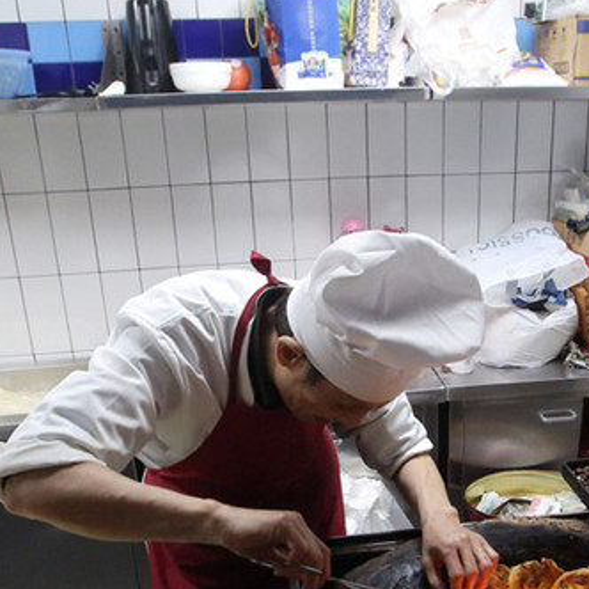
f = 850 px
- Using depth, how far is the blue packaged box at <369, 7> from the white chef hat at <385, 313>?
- Somewhere around 125 centimetres.
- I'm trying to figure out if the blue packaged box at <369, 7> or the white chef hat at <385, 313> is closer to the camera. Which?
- Looks like the white chef hat.
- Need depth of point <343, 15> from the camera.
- I'd say 221 centimetres.
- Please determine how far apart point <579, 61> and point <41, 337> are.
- About 175 centimetres, straight-line.
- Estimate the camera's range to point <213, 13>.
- Roughly 237 centimetres.
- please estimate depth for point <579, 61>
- The depth is 227 centimetres.
